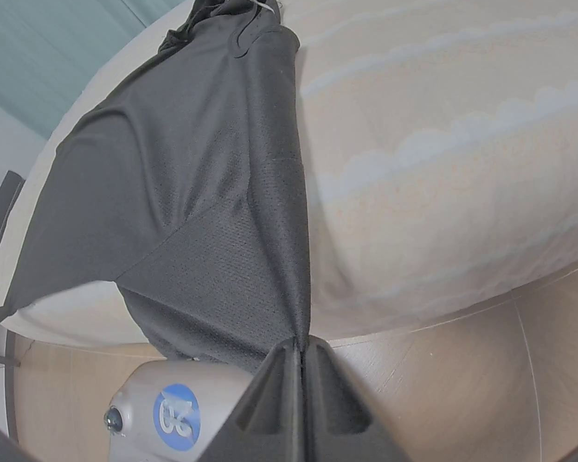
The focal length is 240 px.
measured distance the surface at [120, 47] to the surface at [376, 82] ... 203.4 cm.
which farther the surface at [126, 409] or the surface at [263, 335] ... The surface at [126, 409].
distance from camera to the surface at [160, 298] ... 14.1 cm.
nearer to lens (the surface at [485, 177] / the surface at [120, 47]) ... The surface at [485, 177].
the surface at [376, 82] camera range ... 12.3 cm.
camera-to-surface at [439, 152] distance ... 9.6 cm.
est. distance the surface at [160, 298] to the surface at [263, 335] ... 7.7 cm.
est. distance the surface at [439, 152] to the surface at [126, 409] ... 51.3 cm.
